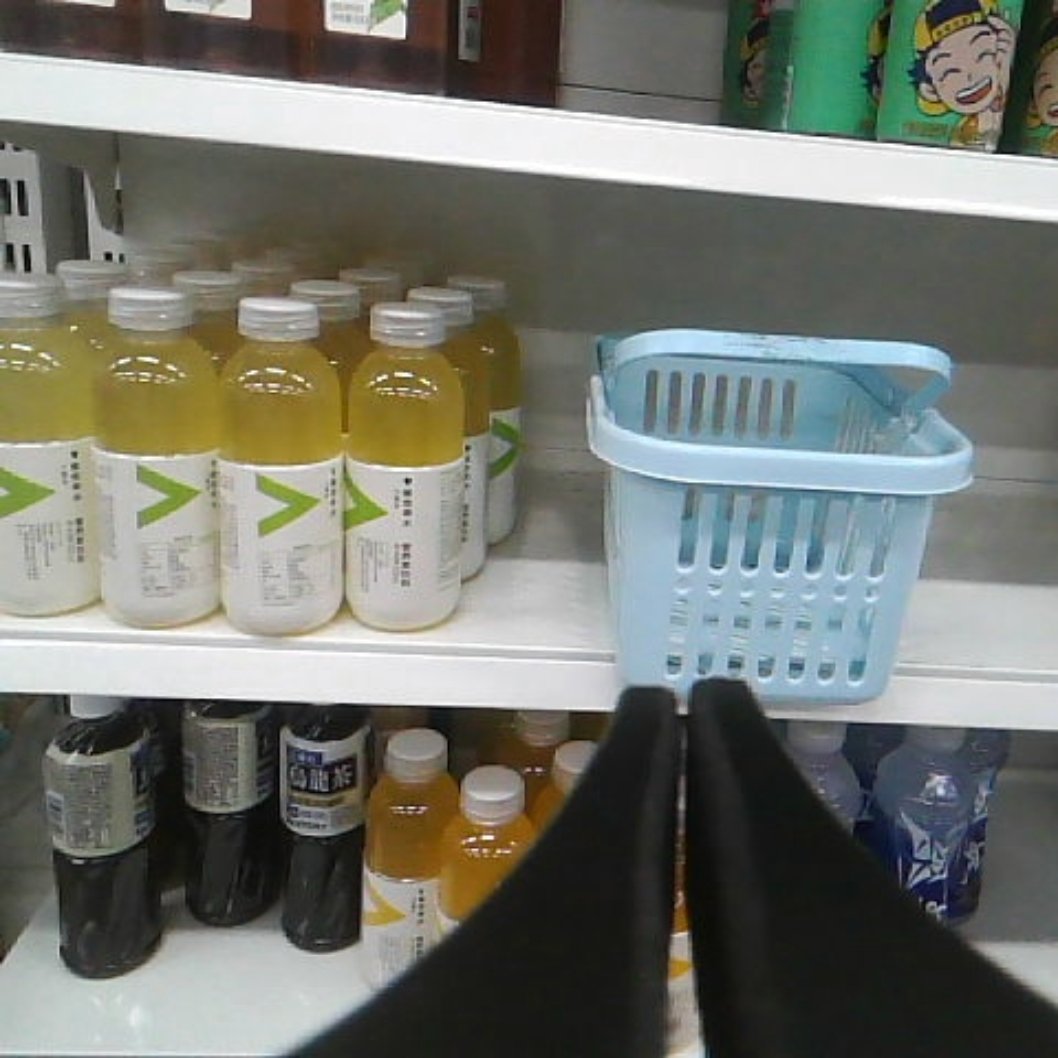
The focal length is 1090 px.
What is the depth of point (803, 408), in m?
0.77
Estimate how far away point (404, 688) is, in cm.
60.5
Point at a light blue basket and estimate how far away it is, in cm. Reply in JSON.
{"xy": [781, 472], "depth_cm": 51.3}
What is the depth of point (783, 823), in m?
0.09
